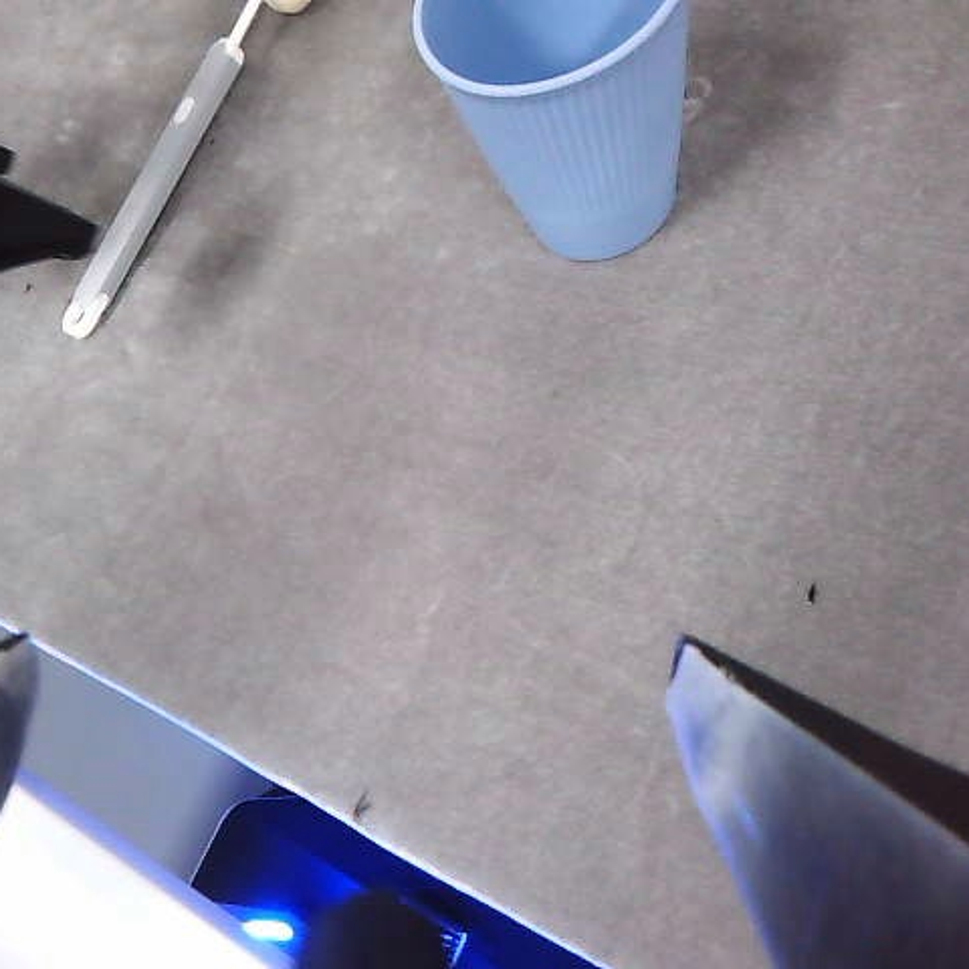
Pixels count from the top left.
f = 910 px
Euclidean distance to the blue ribbed cup from fingertips (metres) ... 0.194
